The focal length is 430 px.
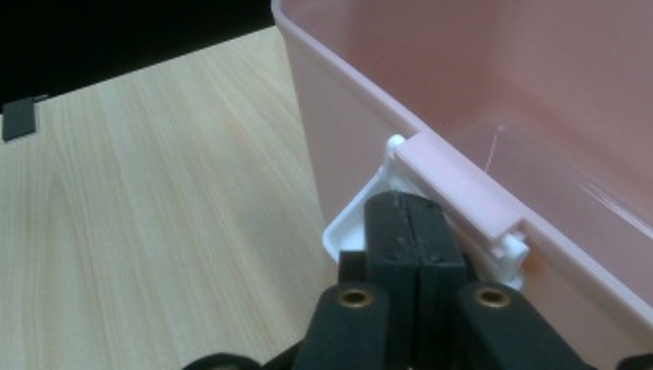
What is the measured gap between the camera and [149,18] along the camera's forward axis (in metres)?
0.39

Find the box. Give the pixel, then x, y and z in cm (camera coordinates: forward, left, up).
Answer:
(557,111), at (25.0, -13.9, 4.4)

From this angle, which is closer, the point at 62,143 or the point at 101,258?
the point at 101,258

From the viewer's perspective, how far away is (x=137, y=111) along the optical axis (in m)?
0.32

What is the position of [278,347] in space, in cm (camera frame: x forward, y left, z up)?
(19.9, 2.2, -7.5)

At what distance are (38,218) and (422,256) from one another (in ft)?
0.88

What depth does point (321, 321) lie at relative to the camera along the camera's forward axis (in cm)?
6.3

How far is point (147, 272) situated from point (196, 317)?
0.04 meters

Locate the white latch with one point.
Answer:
(357, 226)

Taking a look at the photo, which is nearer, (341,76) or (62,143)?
(341,76)

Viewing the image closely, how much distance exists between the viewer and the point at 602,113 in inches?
8.97

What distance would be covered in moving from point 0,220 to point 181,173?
0.347 ft

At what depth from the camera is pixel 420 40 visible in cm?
21.8

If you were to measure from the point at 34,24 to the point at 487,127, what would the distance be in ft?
1.19

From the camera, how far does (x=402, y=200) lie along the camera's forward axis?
0.297 ft

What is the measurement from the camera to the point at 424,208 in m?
0.09

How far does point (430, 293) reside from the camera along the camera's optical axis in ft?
0.24

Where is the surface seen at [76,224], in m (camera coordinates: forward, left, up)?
(0.260, 0.145, -0.023)

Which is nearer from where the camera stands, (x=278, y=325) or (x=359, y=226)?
(x=359, y=226)
